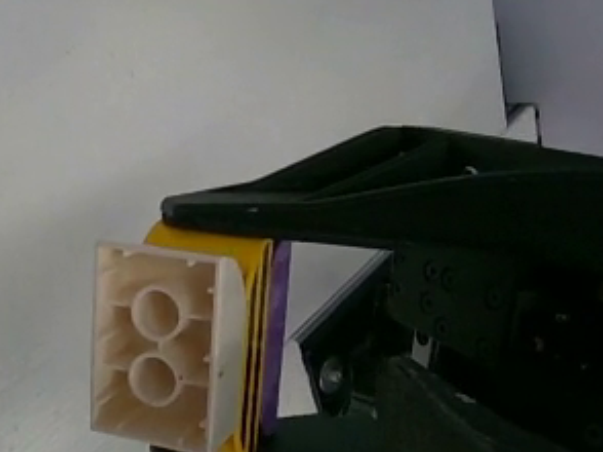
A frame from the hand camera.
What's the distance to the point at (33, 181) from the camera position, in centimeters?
About 38.5 centimeters from the camera.

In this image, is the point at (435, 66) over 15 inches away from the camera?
Yep.

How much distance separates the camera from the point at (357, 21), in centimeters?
Roughly 58.1 centimeters.

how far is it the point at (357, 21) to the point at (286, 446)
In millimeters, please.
Around 412 millimeters, point to point.

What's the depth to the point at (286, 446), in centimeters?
Approximately 22.6 centimeters.

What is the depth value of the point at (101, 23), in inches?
16.0 inches or so.

